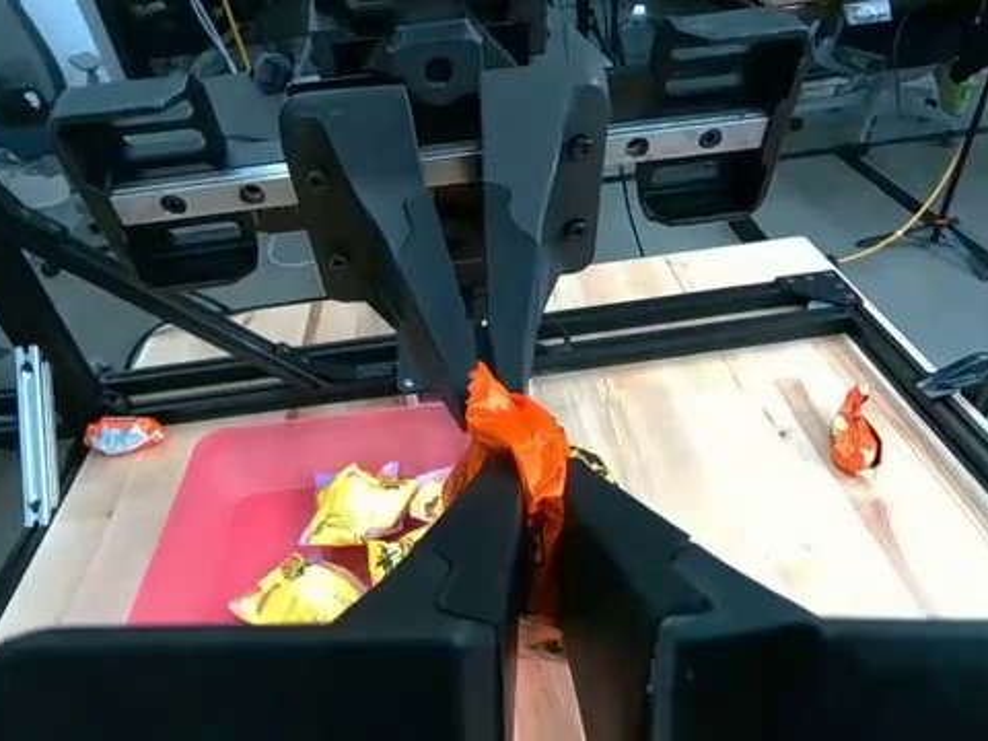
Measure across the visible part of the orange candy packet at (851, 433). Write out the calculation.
Real size ≈ 6.1 cm
Edges: (843, 399), (862, 473)
Size in pixels = sqrt((862 - 843)^2 + (473 - 399)^2) = 76 px
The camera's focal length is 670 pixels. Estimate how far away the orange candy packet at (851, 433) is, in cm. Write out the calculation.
Distance = focal length * real size / size in pixels = 670 * 6.1 / 76 = 53.8 cm
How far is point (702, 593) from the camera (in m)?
0.063
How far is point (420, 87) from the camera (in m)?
0.165
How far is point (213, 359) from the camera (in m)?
0.668
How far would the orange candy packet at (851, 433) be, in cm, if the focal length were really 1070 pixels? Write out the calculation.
Distance = focal length * real size / size in pixels = 1070 * 6.1 / 76 = 85.9 cm
